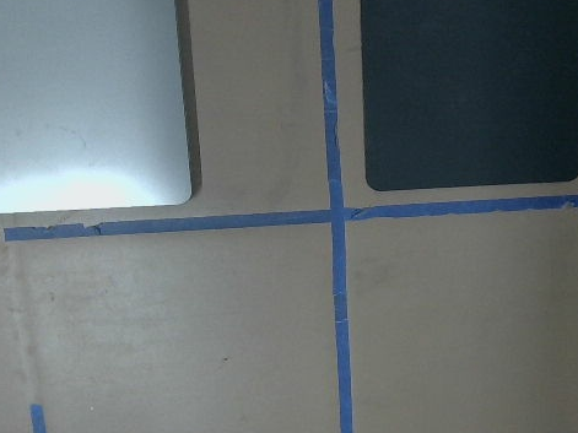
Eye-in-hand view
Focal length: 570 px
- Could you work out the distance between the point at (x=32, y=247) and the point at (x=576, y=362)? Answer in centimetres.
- 43.7 centimetres
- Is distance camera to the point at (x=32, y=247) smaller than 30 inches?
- yep
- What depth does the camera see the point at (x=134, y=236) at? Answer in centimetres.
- 43.9 centimetres
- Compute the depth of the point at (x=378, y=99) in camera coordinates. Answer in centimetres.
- 41.9 centimetres
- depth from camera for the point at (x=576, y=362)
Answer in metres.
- 0.446 metres
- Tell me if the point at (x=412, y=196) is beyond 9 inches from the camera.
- yep
